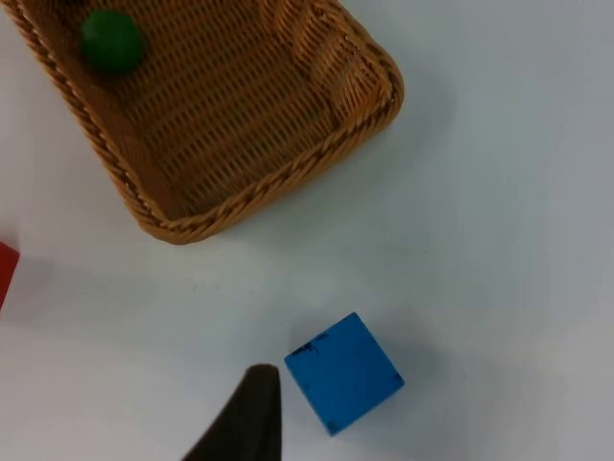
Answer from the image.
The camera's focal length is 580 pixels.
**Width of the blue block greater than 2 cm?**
yes

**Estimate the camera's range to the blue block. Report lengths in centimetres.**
32.7

